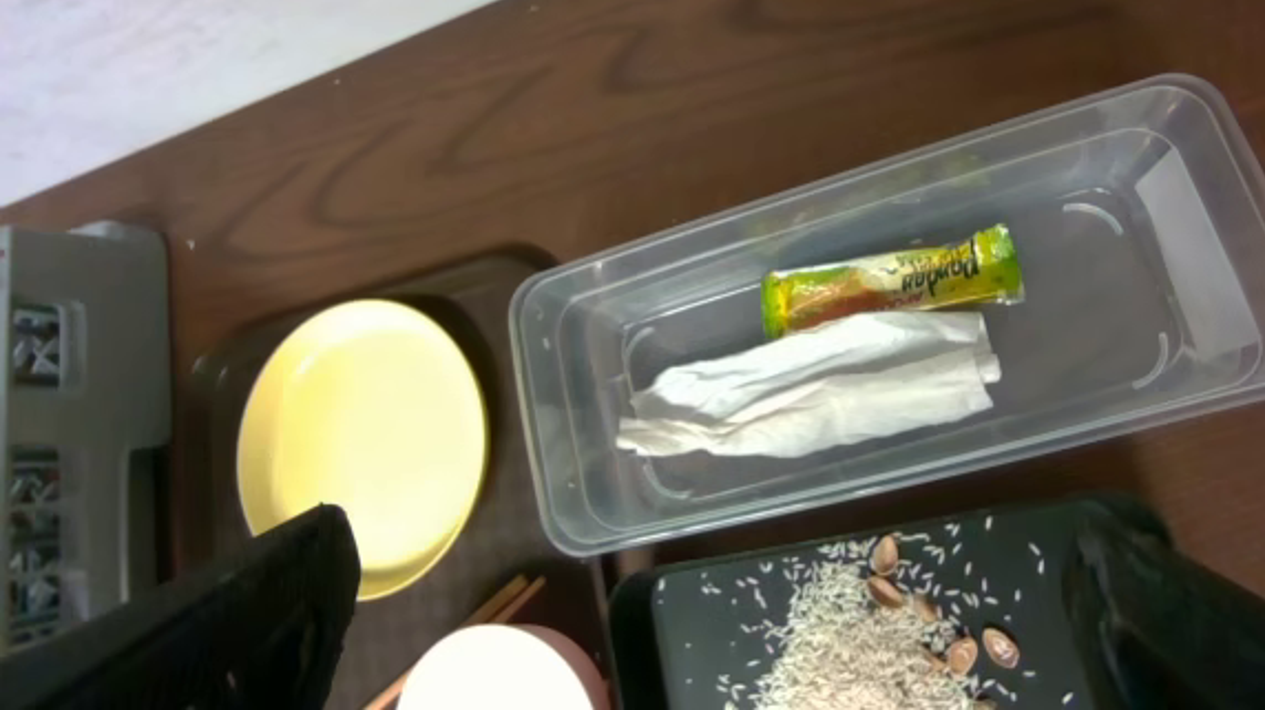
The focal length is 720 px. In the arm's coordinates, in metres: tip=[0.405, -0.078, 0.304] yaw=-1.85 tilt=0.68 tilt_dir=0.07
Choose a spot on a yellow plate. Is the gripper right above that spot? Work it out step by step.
Yellow plate: at (366, 419)
Where the gripper would land: (854, 485)
Error right in the image ≈ -0.315 m
Error up in the image ≈ 0.038 m
Image right, in the arm's axes = (cos(yaw), sin(yaw)) = (cos(-1.85), sin(-1.85)) = (-0.276, -0.961)
Image up, in the arm's axes = (-sin(yaw), cos(yaw)) = (0.961, -0.276)
Move = error right · image right + error up · image up = -0.315 · (-0.276, -0.961) + 0.038 · (0.961, -0.276) = (0.123, 0.292) m
New position = tip + move = (0.405, -0.078) + (0.123, 0.292) = (0.528, 0.214) m
Distance to move = √(0.123² + 0.292²) = 0.317 m
Lined up (within 0.02 m)? 0.317 ≥ 0.02, so no
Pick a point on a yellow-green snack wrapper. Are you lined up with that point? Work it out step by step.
Yellow-green snack wrapper: at (956, 275)
Where the gripper would land: (854, 485)
Error right in the image ≈ 0.056 m
Error up in the image ≈ 0.106 m
Image right, in the arm's axes = (cos(yaw), sin(yaw)) = (cos(-1.85), sin(-1.85)) = (-0.276, -0.961)
Image up, in the arm's axes = (-sin(yaw), cos(yaw)) = (0.961, -0.276)
Move = error right · image right + error up · image up = 0.056 · (-0.276, -0.961) + 0.106 · (0.961, -0.276) = (0.086, -0.083) m
New position = tip + move = (0.405, -0.078) + (0.086, -0.083) = (0.491, -0.161) m
Distance to move = √(0.086² + (-0.083)²) = 0.120 m
Lined up (within 0.02 m)? 0.120 ≥ 0.02, so no
